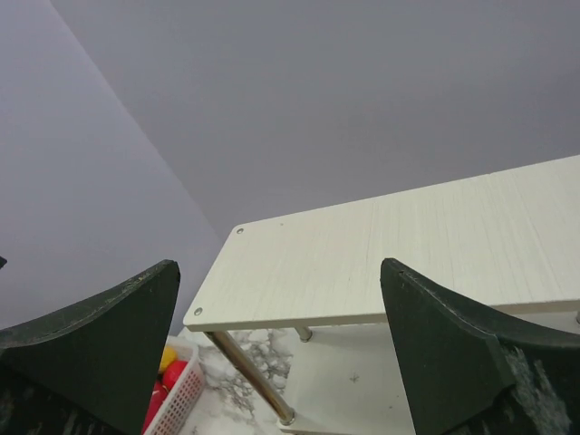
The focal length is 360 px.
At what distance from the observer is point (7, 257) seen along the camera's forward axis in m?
0.719

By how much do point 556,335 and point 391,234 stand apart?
1.173 feet

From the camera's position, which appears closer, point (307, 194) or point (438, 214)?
point (438, 214)

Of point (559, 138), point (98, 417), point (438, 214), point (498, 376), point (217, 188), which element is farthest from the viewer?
point (217, 188)

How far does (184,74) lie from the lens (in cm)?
76.5

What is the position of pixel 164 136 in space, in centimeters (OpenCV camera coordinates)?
(-34.0, -22.1, 94.2)

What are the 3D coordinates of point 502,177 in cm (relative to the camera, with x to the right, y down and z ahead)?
(25.0, -5.0, 41.9)

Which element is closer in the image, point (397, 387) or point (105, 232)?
point (397, 387)

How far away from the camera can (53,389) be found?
0.234 ft

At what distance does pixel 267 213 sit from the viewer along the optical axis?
0.964 m

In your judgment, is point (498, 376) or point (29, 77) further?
point (29, 77)

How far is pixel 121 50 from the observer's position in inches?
31.54

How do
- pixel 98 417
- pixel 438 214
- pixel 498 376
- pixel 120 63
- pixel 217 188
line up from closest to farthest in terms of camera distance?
pixel 498 376 → pixel 98 417 → pixel 438 214 → pixel 120 63 → pixel 217 188

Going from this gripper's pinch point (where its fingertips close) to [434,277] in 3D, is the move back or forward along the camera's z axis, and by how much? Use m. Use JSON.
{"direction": "forward", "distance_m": 0.196}

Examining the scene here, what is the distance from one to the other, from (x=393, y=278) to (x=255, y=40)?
620 mm

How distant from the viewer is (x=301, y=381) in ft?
2.117

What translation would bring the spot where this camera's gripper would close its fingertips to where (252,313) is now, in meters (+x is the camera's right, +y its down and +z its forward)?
(-0.041, 0.089, 0.265)

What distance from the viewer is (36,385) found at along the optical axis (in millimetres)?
67

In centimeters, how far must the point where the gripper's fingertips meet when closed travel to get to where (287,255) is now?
32.7

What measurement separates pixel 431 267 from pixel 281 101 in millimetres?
469

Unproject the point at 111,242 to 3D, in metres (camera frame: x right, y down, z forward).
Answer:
(-0.454, 0.058, 0.889)

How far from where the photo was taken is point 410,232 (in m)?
0.410

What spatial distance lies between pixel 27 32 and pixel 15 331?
95.1 cm

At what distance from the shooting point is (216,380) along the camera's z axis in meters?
0.811

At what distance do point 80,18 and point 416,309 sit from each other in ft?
3.227

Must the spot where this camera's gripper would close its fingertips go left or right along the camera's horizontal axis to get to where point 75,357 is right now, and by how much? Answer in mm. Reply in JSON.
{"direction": "left", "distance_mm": 43}

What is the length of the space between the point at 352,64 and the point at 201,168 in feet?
1.728
